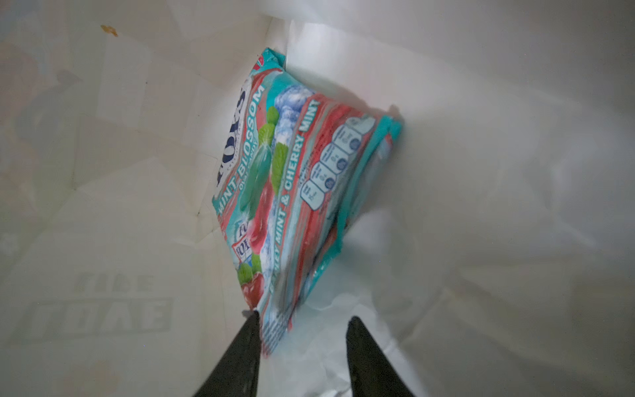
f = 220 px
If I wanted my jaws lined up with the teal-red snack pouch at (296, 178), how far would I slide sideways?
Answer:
Left: 0.2 centimeters
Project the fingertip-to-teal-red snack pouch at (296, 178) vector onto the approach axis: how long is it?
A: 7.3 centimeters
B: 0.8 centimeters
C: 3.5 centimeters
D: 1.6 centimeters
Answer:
C
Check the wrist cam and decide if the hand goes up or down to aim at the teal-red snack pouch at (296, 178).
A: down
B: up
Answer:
B
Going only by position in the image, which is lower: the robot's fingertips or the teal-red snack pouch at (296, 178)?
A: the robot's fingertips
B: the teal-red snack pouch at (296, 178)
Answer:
A
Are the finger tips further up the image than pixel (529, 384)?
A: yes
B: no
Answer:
A
